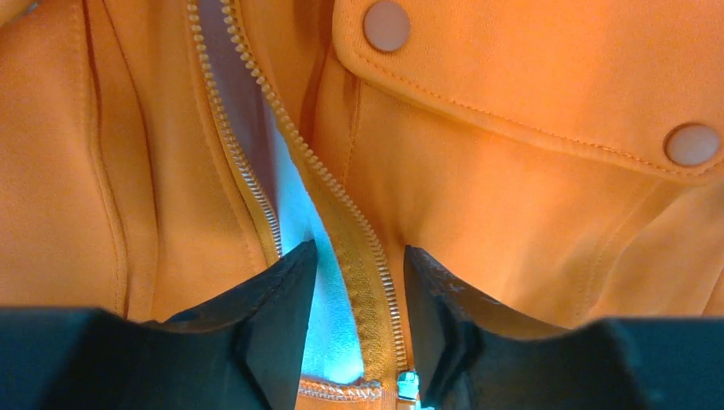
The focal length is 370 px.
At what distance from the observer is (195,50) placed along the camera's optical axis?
123mm

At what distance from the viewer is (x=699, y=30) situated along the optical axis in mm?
124

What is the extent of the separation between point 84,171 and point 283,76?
79mm

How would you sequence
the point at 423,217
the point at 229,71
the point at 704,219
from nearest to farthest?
the point at 229,71 < the point at 423,217 < the point at 704,219

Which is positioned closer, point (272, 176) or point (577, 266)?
point (272, 176)

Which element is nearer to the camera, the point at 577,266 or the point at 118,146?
the point at 118,146

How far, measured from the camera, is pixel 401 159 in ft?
0.46

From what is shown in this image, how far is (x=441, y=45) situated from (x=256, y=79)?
64 millimetres

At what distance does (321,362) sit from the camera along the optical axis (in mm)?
154

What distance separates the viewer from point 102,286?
0.14m

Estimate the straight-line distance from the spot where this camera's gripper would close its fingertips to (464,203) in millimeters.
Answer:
48

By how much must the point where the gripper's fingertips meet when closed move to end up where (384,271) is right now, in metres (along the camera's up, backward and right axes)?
(-0.005, 0.009, 0.010)

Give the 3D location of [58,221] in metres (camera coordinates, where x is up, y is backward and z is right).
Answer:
(-0.005, -0.131, -0.111)

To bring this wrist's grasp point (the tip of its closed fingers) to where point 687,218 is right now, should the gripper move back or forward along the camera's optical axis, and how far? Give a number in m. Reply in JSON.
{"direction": "forward", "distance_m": 0.025}

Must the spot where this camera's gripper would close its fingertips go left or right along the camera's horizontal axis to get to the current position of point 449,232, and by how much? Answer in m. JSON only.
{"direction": "right", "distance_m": 0.038}

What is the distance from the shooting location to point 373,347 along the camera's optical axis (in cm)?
14.7

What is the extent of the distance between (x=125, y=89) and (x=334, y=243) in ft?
0.31

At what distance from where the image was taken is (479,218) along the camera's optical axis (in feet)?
0.51

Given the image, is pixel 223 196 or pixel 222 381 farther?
pixel 223 196

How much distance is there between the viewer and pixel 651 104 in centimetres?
13.7

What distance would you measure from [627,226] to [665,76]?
0.235 feet

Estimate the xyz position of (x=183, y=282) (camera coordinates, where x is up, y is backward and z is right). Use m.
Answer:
(-0.031, -0.156, -0.077)

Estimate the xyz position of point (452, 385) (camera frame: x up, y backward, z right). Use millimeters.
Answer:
(-35, -73, 18)

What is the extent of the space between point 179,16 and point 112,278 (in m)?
0.10

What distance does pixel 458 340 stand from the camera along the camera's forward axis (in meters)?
0.07

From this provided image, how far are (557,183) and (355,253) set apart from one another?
94mm

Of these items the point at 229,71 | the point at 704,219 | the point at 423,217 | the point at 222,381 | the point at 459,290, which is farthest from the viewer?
the point at 704,219
